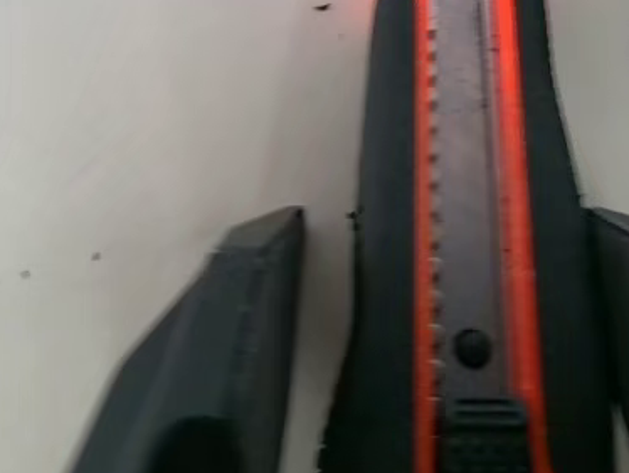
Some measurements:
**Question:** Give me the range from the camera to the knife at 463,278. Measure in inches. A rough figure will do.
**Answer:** 4in.

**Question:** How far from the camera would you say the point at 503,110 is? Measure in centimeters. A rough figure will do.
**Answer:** 10cm.

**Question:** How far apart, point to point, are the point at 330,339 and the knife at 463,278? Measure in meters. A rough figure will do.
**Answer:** 0.02m.

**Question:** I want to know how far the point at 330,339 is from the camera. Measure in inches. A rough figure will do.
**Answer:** 4in.

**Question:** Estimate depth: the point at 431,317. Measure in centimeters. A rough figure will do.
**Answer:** 9cm.

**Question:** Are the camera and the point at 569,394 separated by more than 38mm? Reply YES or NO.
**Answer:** YES.

